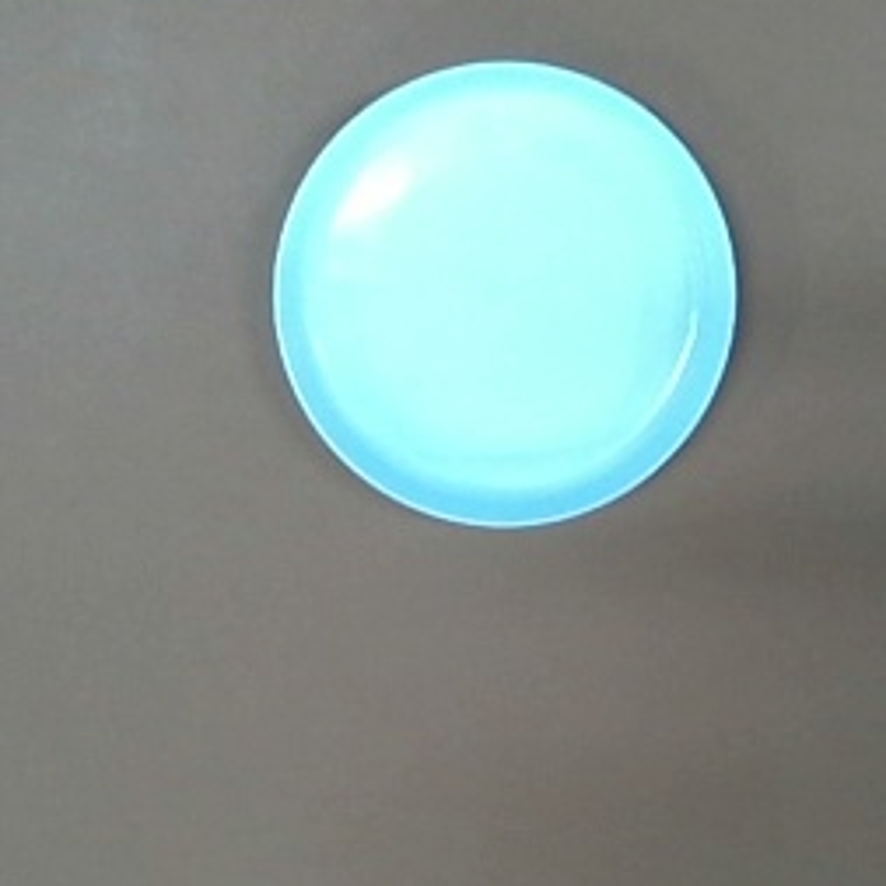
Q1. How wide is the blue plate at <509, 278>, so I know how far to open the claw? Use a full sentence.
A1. For the blue plate at <509, 278>, the width is 0.187 m.

